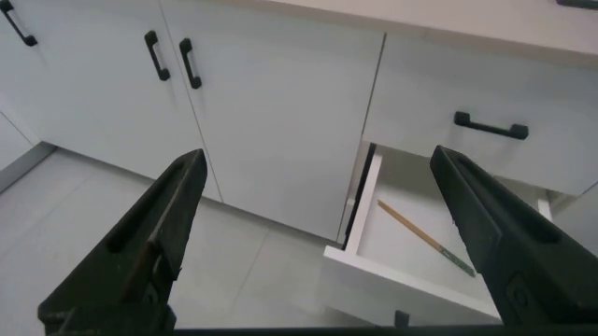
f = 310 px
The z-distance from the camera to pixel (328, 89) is twenty-one inches.
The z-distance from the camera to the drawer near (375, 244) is twenty-five inches.
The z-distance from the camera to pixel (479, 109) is eighteen inches.
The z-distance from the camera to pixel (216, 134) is twenty-nine inches.
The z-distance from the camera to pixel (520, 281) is three inches.
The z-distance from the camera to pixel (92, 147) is forty inches.
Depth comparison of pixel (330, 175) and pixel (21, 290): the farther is pixel (21, 290).
